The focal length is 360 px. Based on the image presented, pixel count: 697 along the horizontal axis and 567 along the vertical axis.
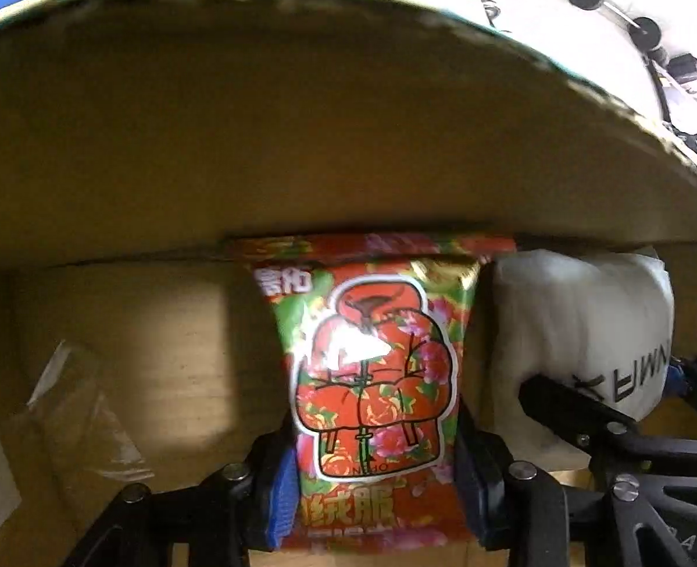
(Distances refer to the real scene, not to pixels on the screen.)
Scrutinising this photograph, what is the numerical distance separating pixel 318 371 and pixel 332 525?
46mm

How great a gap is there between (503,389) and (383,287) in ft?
0.212

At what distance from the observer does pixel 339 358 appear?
90 millimetres

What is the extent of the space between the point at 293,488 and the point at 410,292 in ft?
0.200

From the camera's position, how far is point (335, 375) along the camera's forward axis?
0.090 metres

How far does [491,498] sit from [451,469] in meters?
0.028

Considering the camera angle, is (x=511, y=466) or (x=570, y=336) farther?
(x=570, y=336)

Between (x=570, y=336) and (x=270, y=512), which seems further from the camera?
(x=570, y=336)

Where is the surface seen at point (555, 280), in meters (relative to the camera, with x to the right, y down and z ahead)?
(0.073, -0.002, 0.111)

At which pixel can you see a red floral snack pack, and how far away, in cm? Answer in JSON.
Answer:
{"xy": [374, 374], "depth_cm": 9.1}

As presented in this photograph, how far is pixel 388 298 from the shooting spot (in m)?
0.092

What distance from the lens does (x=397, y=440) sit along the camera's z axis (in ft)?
0.293

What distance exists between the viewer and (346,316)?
91mm

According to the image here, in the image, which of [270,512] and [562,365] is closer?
[270,512]

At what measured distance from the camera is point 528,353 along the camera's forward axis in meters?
0.113

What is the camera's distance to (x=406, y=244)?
9.7cm

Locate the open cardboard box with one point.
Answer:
(199, 146)

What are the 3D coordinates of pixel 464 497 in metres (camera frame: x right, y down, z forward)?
(0.029, 0.054, 0.075)

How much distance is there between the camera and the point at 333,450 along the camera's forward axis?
8.8 centimetres
